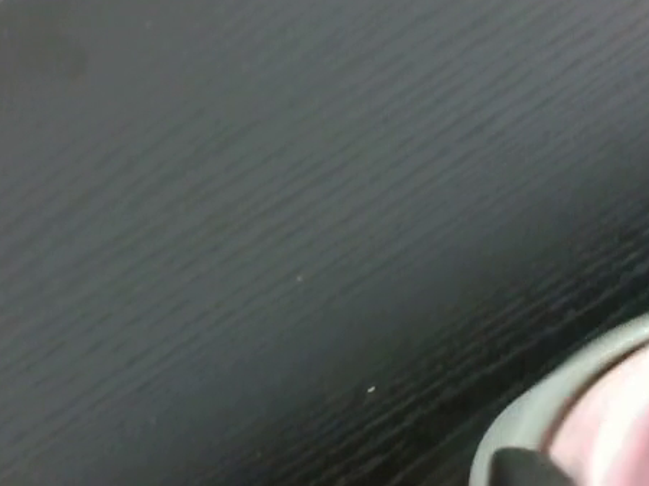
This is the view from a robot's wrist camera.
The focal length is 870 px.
Compute the depth of the surface at (95, 5) in camera coordinates. I need it in centimeters. Digits only.
29.6
Checking: how far is the surface at (95, 5) from the surface at (173, 127), in centimeters? Digits only.
5.5
Between the surface at (186, 230) and the surface at (209, 94), how far is it, in centimeters? Digits only.
4.6
